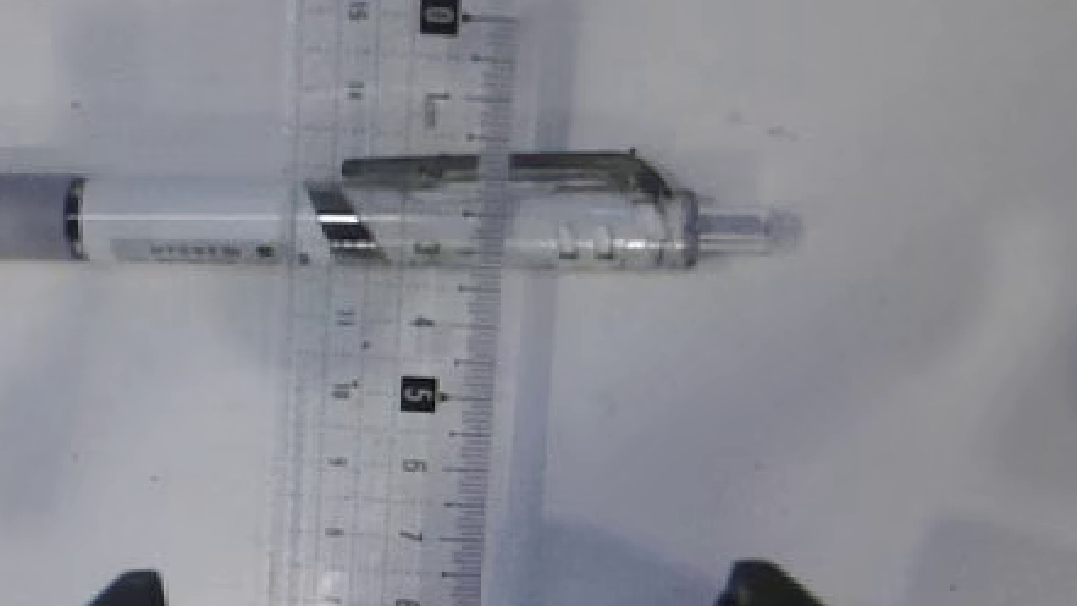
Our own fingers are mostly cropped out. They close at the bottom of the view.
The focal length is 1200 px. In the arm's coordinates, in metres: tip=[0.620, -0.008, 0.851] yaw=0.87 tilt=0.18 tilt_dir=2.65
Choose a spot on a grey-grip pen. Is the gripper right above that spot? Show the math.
Grey-grip pen: pixel (196, 216)
Going straight down, the gripper lands at: (442, 448)
Error right in the picture ≈ -0.033 m
Error up in the picture ≈ 0.032 m
Picture right, in the arm's axes = (cos(yaw), sin(yaw)) = (cos(0.87), sin(0.87)) = (0.645, 0.764)
Picture up, in the arm's axes = (-sin(yaw), cos(yaw)) = (-0.764, 0.645)
Move = error right × picture right + error up × picture up = -0.033 × (0.645, 0.764) + 0.032 × (-0.764, 0.645) = (-0.046, -0.005) m
Goal = tip + move = (0.620, -0.008) + (-0.046, -0.005) = (0.574, -0.013) m
Length of the move = √((-0.046)² + (-0.005)²) = 0.046 m
Lined up (within 0.02 m)? 0.046 ≥ 0.02, so no
